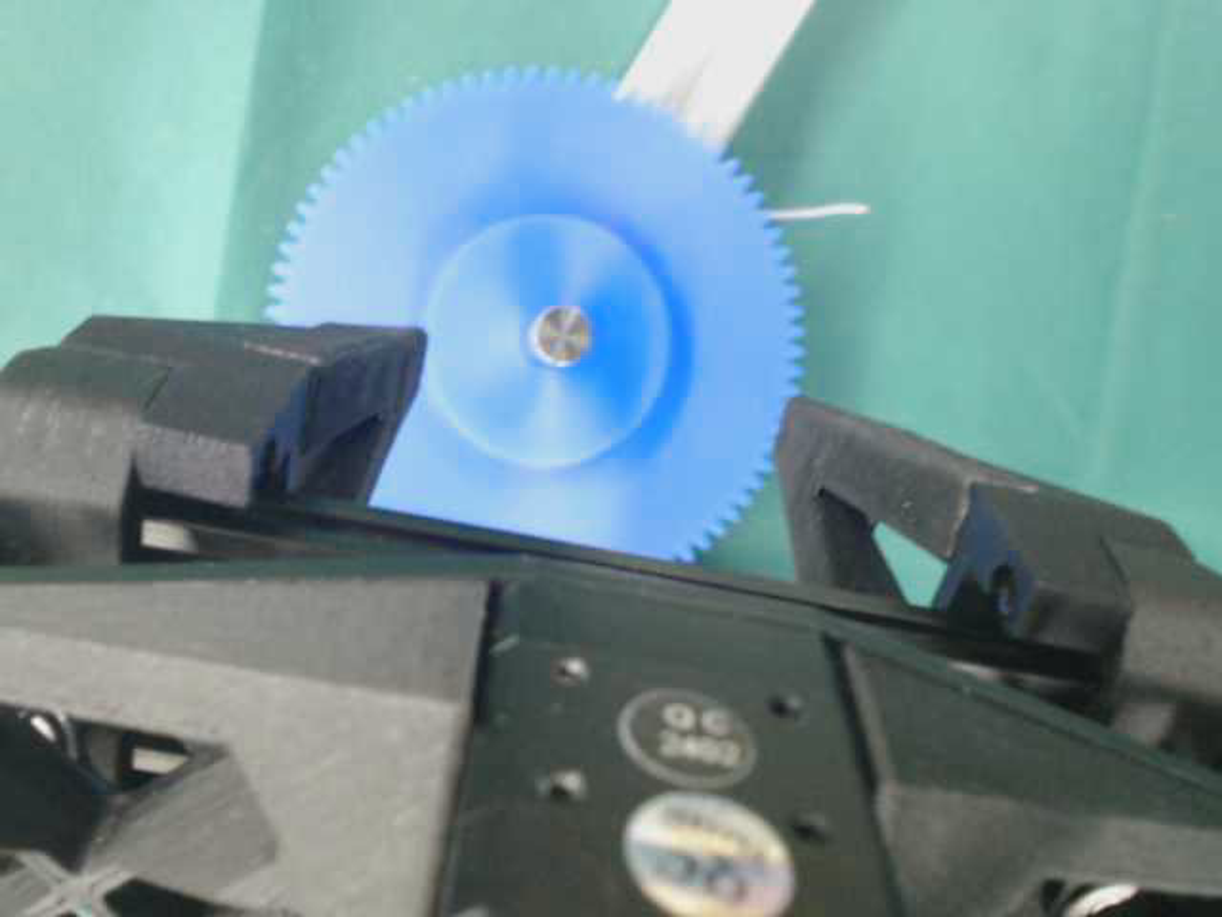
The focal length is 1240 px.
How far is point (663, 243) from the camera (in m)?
0.28
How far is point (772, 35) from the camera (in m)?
0.30
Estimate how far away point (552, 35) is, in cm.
30.1
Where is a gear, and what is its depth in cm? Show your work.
Position in the image: (592, 268)
Endpoints: (283, 255), (800, 349)
Span in the image = √((800 - 283)² + (349 - 255)²) = 525 px
Real span ≈ 11.7 cm
Distance from the camera = focal length × real span / span in the image = 1240 × 11.7 / 525 = 27.6 cm
